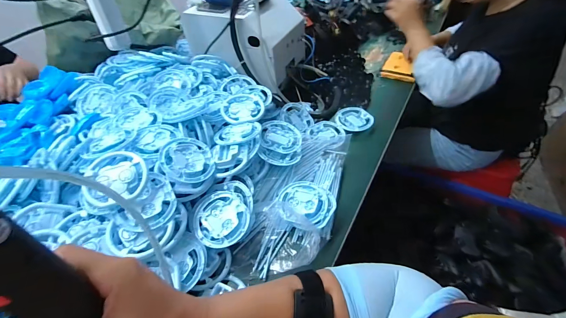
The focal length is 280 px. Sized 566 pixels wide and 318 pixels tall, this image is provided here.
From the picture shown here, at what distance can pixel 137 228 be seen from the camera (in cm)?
46.5

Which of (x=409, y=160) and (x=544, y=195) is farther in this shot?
(x=544, y=195)

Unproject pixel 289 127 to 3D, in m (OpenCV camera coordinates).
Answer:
(0.017, -0.079, 0.692)

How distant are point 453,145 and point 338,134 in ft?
1.559

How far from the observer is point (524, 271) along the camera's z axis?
849 mm

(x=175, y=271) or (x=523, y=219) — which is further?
(x=523, y=219)

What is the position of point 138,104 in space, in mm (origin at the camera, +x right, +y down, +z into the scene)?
(-347, -129, 662)

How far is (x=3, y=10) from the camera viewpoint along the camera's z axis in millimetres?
1052

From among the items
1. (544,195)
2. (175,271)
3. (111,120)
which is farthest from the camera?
(544,195)

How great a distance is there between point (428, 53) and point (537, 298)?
0.786 meters

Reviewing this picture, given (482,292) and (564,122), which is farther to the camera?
(564,122)

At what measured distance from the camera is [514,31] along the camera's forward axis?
2.494 feet

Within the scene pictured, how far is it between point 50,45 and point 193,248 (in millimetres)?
893

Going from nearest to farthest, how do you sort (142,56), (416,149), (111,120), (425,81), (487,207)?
1. (111,120)
2. (425,81)
3. (142,56)
4. (487,207)
5. (416,149)

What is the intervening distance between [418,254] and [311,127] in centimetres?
53.5

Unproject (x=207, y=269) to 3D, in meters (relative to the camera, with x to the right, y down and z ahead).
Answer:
(-0.139, 0.204, 0.509)

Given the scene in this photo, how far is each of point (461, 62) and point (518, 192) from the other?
4.222ft

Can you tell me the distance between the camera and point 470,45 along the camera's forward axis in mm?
820

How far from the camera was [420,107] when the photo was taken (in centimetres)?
107.3

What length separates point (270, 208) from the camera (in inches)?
23.38

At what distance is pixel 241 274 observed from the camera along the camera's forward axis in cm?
52.6

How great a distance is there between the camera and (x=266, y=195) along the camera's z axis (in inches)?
24.52

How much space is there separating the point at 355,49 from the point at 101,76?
35.53 inches
